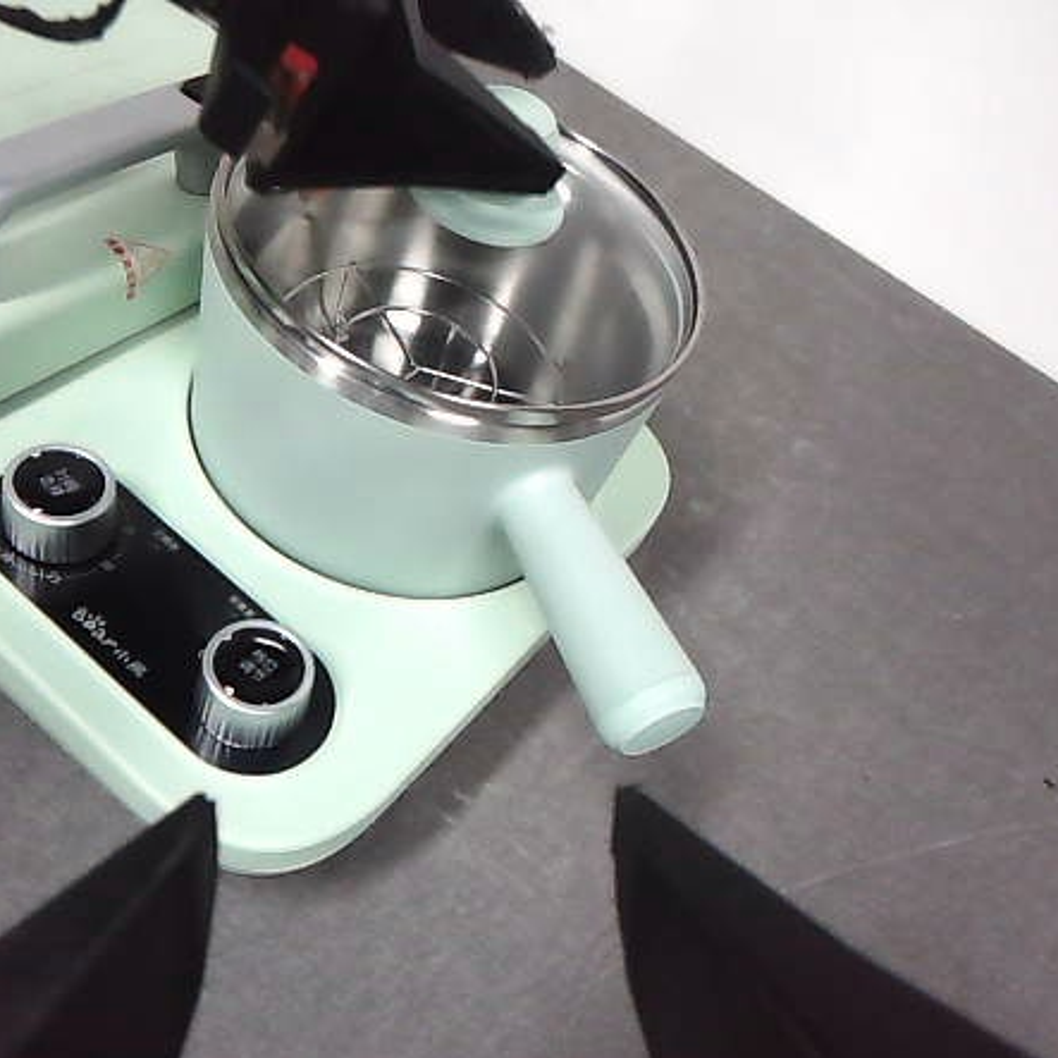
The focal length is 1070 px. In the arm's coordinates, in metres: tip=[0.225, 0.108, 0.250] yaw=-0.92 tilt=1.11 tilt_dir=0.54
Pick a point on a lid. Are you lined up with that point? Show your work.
Lid: at (481, 316)
Where the gripper would land, going straight down: below the image
Gap right in the image ≈ 0.050 m
Gap up in the image ≈ 0.272 m
Image right, in the arm's axes = (cos(yaw), sin(yaw)) = (cos(-0.92), sin(-0.92)) = (0.606, -0.796)
Image up, in the arm's axes = (-sin(yaw), cos(yaw)) = (0.796, 0.606)
Move = gap right × image right + gap up × image up = 0.050 × (0.606, -0.796) + 0.272 × (0.796, 0.606) = (0.247, 0.125) m
Goal = tip + move = (0.225, 0.108) + (0.247, 0.125) = (0.472, 0.233) m
Length of the move = √(0.247² + 0.125²) = 0.277 m
Lined up (within 0.02 m)? 0.277 ≥ 0.02, so no
